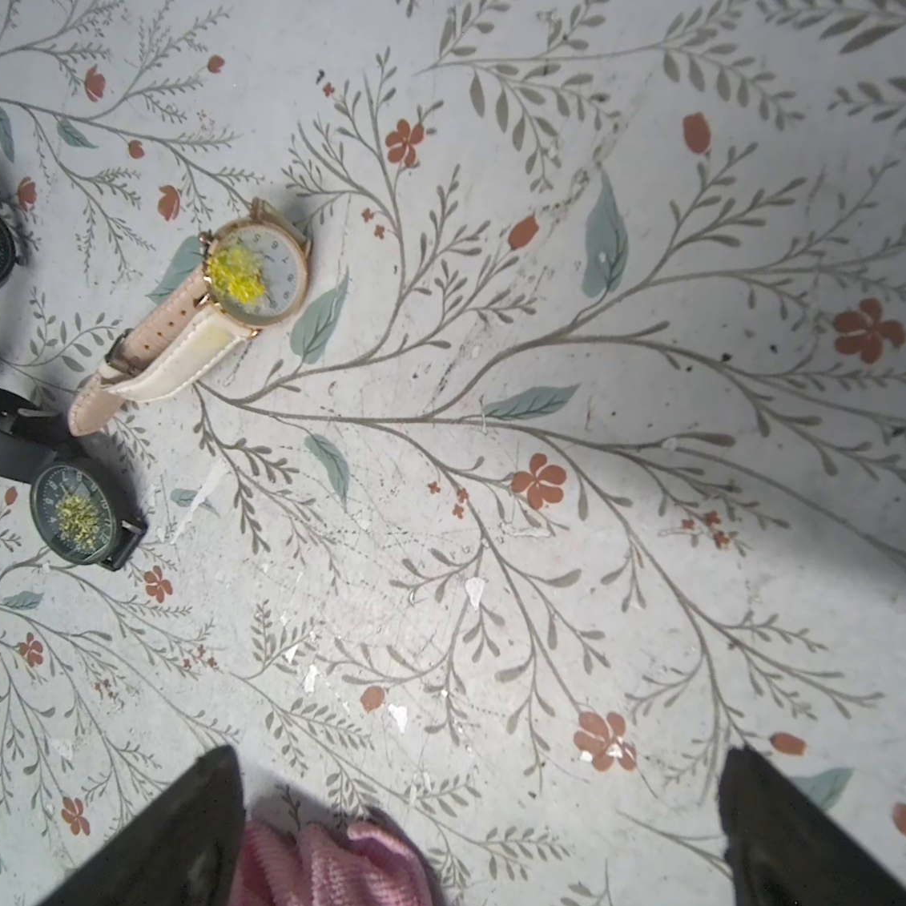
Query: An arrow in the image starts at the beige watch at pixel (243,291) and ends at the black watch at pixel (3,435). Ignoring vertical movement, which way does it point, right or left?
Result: Left.
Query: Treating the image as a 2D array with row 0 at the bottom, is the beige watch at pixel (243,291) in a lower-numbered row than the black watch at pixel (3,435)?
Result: No.
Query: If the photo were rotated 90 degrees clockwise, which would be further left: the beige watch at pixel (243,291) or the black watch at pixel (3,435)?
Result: The black watch.
